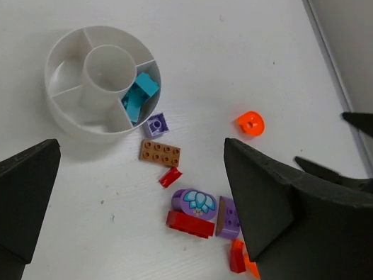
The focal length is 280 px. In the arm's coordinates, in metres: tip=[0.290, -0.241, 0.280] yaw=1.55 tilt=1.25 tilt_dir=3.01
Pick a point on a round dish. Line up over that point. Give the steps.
Round dish: at (67, 121)
Going straight down, the gripper lands at: (85, 187)
Offset right in the picture ≈ -0.035 m
Offset up in the picture ≈ 0.066 m
Picture right, in the arm's axes = (cos(yaw), sin(yaw)) = (cos(1.55), sin(1.55)) = (0.021, 1.000)
Picture up, in the arm's axes = (-sin(yaw), cos(yaw)) = (-1.000, 0.021)
Move = offset right × picture right + offset up × picture up = -0.035 × (0.021, 1.000) + 0.066 × (-1.000, 0.021) = (-0.067, -0.034) m
Target = tip + move = (0.290, -0.241) + (-0.067, -0.034) = (0.223, -0.275) m
Distance to move = √((-0.067)² + (-0.034)²) = 0.075 m
Already lined up (within 0.02 m)? 0.075 ≥ 0.02, so no
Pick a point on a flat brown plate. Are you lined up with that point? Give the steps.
Flat brown plate: at (160, 153)
Going straight down, the gripper lands at: (85, 187)
Offset right in the picture ≈ 0.110 m
Offset up in the picture ≈ 0.054 m
Picture right, in the arm's axes = (cos(yaw), sin(yaw)) = (cos(1.55), sin(1.55)) = (0.021, 1.000)
Picture up, in the arm's axes = (-sin(yaw), cos(yaw)) = (-1.000, 0.021)
Move = offset right × picture right + offset up × picture up = 0.110 × (0.021, 1.000) + 0.054 × (-1.000, 0.021) = (-0.052, 0.111) m
Target = tip + move = (0.290, -0.241) + (-0.052, 0.111) = (0.238, -0.130) m
Distance to move = √((-0.052)² + 0.111²) = 0.123 m
Lined up (within 0.02 m)? 0.123 ≥ 0.02, so no
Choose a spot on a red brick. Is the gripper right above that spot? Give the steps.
Red brick: at (190, 224)
Going straight down, the gripper lands at: (85, 187)
Offset right in the picture ≈ 0.148 m
Offset up in the picture ≈ -0.050 m
Picture right, in the arm's axes = (cos(yaw), sin(yaw)) = (cos(1.55), sin(1.55)) = (0.021, 1.000)
Picture up, in the arm's axes = (-sin(yaw), cos(yaw)) = (-1.000, 0.021)
Move = offset right × picture right + offset up × picture up = 0.148 × (0.021, 1.000) + (-0.050) × (-1.000, 0.021) = (0.053, 0.147) m
Target = tip + move = (0.290, -0.241) + (0.053, 0.147) = (0.343, -0.094) m
Distance to move = √(0.053² + 0.147²) = 0.156 m
Lined up (within 0.02 m)? 0.156 ≥ 0.02, so no
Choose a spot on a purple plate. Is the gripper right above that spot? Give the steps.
Purple plate: at (229, 217)
Going straight down, the gripper lands at: (85, 187)
Offset right in the picture ≈ 0.222 m
Offset up in the picture ≈ -0.041 m
Picture right, in the arm's axes = (cos(yaw), sin(yaw)) = (cos(1.55), sin(1.55)) = (0.021, 1.000)
Picture up, in the arm's axes = (-sin(yaw), cos(yaw)) = (-1.000, 0.021)
Move = offset right × picture right + offset up × picture up = 0.222 × (0.021, 1.000) + (-0.041) × (-1.000, 0.021) = (0.046, 0.221) m
Target = tip + move = (0.290, -0.241) + (0.046, 0.221) = (0.336, -0.020) m
Distance to move = √(0.046² + 0.221²) = 0.226 m
Lined up (within 0.02 m)? 0.226 ≥ 0.02, so no
